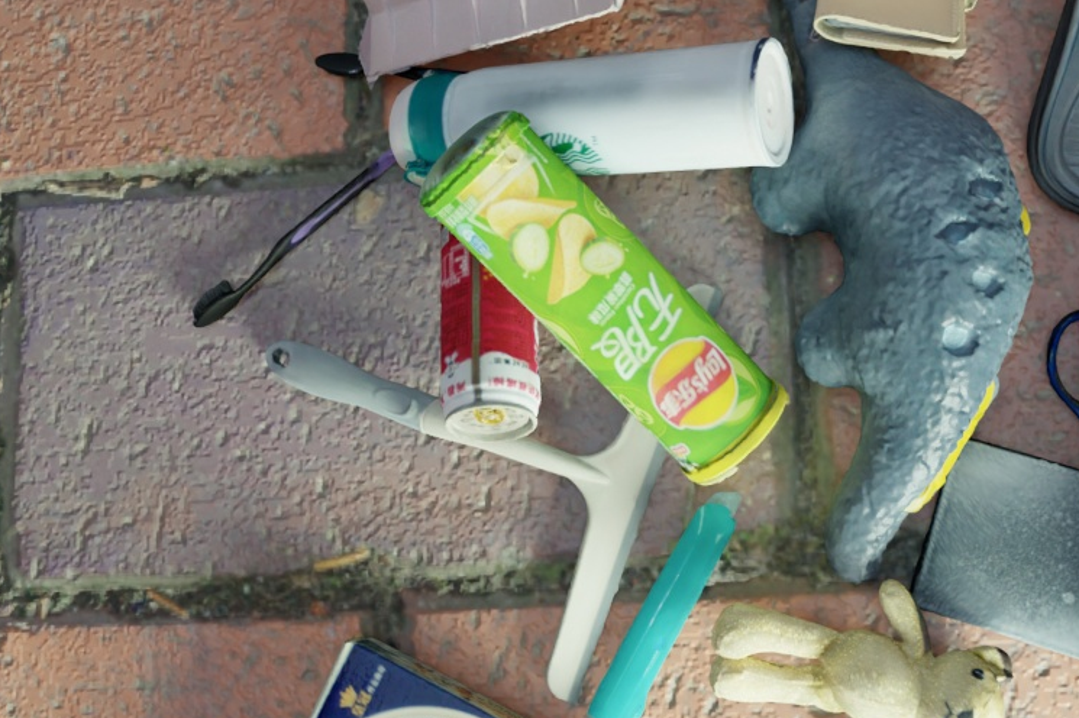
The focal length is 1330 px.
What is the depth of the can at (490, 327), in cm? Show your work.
Edges: (454, 237), (462, 437)
Physical span across the view ~ 11.0 cm
Span in the image = sqrt((462 - 454)**2 + (437 - 237)**2) = 200 px
Depth = focal length * physical span / span in the image = 1330 * 11.0 / 200 = 73.2 cm
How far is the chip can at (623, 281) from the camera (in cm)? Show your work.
Edges: (453, 142), (755, 449)
Physical span across the view ~ 22.6 cm
Span in the image = sqrt((755 - 453)**2 + (449 - 142)**2) = 431 px
Depth = focal length * physical span / span in the image = 1330 * 22.6 / 431 = 69.7 cm
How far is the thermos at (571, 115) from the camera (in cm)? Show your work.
Edges: (387, 125), (795, 100)
Physical span across the view ~ 22.5 cm
Span in the image = sqrt((795 - 387)**2 + (125 - 100)**2) = 409 px
Depth = focal length * physical span / span in the image = 1330 * 22.5 / 409 = 73.2 cm
